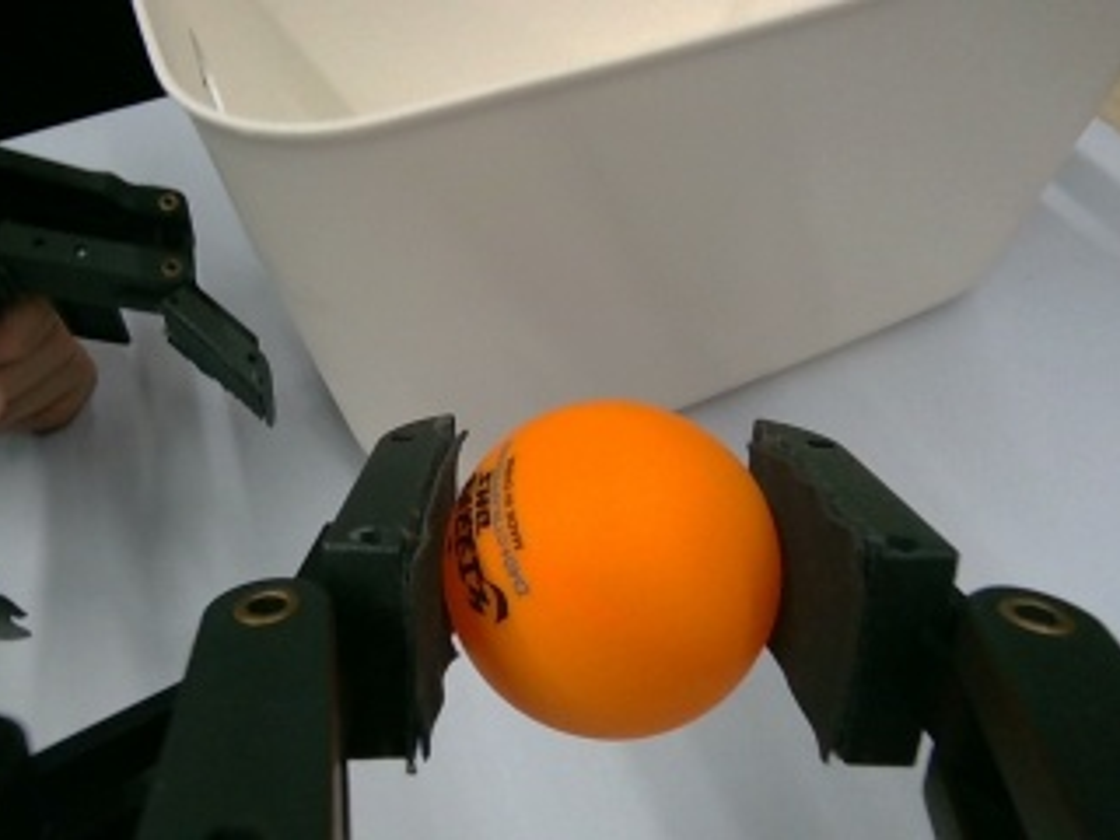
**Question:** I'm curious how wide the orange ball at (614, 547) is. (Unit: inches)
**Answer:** Approximately 1.4 inches.

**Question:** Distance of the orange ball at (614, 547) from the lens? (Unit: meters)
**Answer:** Approximately 0.075 meters.

